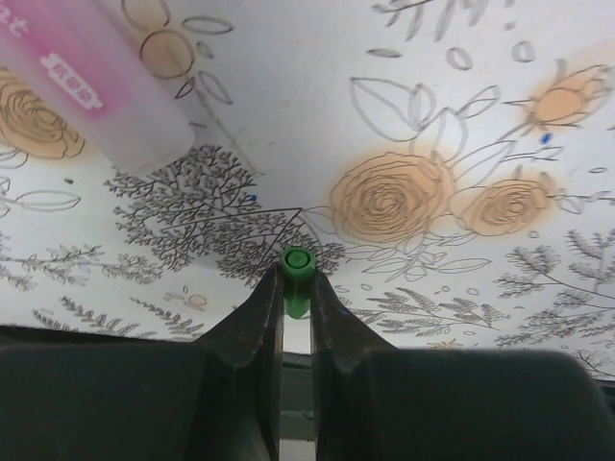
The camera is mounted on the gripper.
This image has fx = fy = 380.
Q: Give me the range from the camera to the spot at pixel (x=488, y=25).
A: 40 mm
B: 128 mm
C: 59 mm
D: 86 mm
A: D: 86 mm
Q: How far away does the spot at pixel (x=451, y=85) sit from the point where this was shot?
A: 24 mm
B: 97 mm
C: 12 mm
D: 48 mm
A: B: 97 mm
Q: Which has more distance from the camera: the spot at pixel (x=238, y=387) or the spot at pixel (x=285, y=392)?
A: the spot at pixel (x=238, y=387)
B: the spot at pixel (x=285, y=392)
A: B: the spot at pixel (x=285, y=392)
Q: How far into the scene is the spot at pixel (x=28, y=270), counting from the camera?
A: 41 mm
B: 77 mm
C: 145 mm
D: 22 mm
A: C: 145 mm
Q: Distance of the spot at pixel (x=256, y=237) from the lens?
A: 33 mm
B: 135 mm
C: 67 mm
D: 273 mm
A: B: 135 mm
